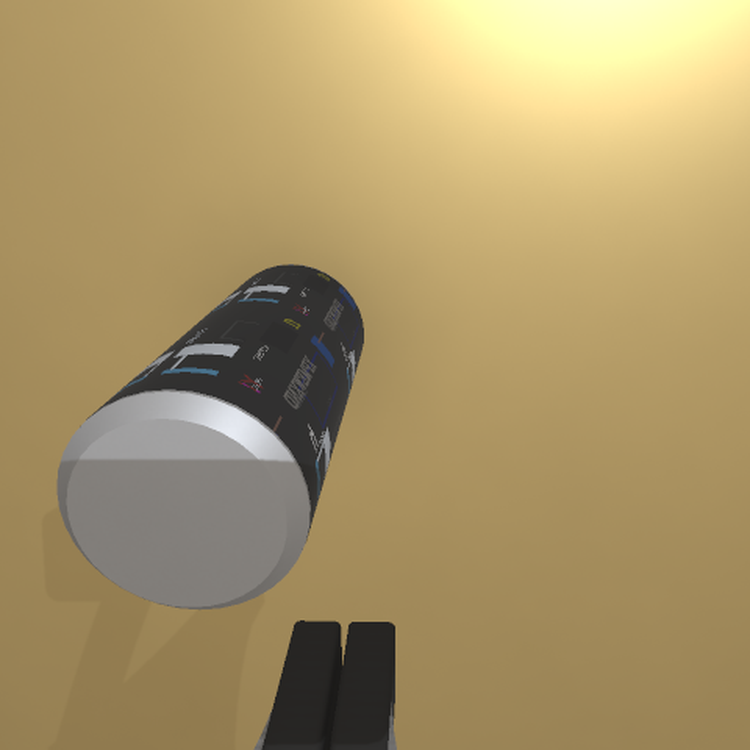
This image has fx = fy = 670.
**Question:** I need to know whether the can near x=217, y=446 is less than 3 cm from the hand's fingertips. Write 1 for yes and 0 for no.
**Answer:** 0

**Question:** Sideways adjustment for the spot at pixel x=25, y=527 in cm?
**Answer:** 17 cm left

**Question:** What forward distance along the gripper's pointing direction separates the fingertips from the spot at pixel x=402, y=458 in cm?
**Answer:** About 18 cm

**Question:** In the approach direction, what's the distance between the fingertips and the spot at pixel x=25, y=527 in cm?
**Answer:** About 18 cm

